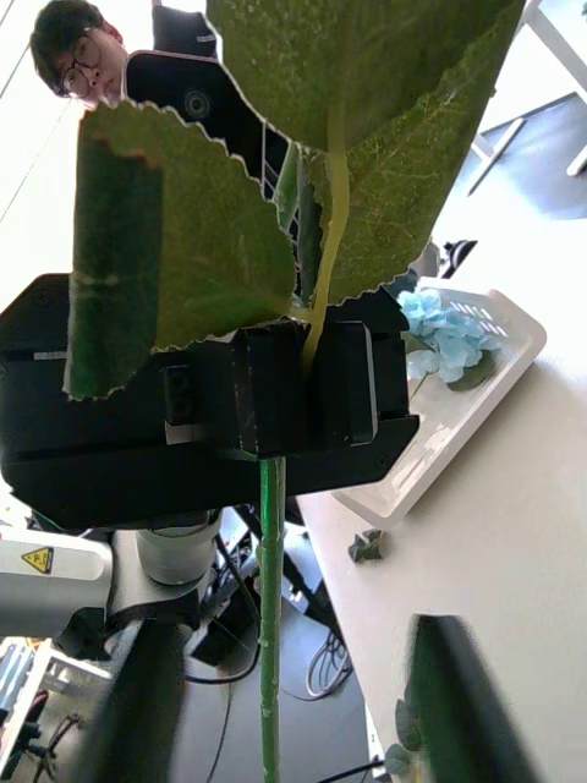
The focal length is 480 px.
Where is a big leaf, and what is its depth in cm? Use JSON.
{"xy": [210, 246], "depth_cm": 6.1}
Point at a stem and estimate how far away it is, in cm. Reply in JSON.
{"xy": [272, 474], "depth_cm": 10.3}
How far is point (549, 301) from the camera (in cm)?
71.5
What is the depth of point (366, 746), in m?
1.435
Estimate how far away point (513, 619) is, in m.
0.482
